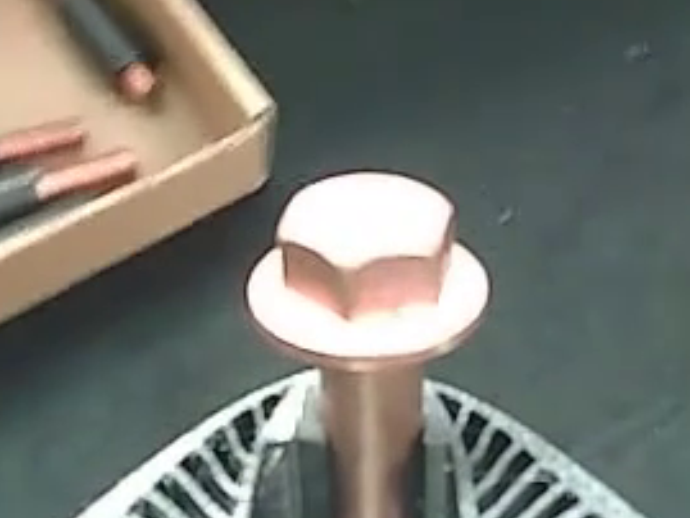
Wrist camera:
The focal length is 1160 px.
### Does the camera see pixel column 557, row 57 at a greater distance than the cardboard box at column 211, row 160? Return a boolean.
True

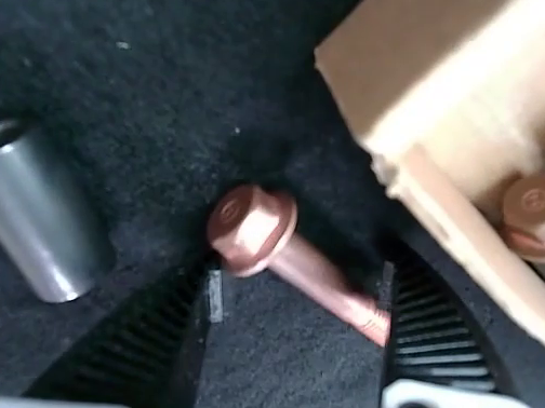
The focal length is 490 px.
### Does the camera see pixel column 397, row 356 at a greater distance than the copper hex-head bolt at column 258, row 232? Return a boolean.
False

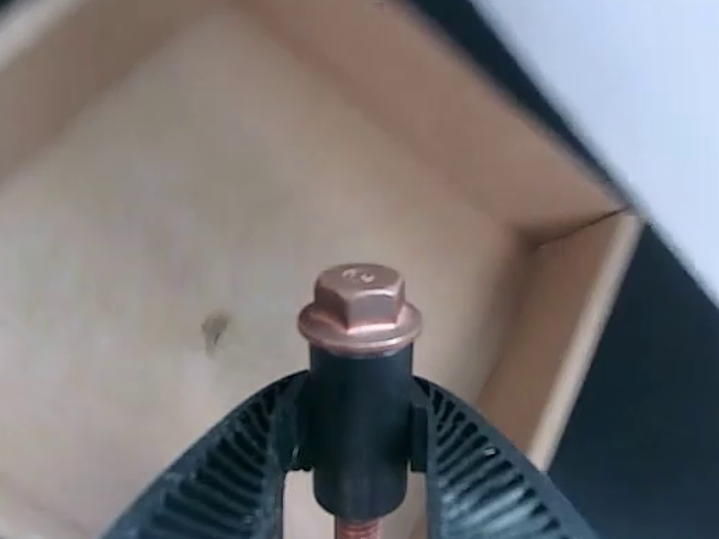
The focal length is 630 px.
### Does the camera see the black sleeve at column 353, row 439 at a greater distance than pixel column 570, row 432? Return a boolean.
False

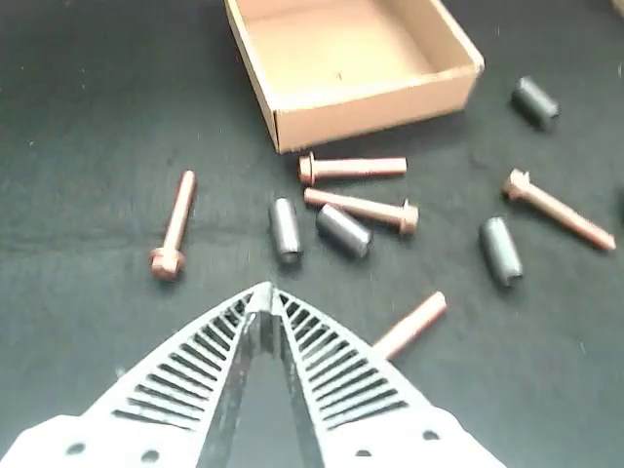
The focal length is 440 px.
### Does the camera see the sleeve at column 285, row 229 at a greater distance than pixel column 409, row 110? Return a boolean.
False

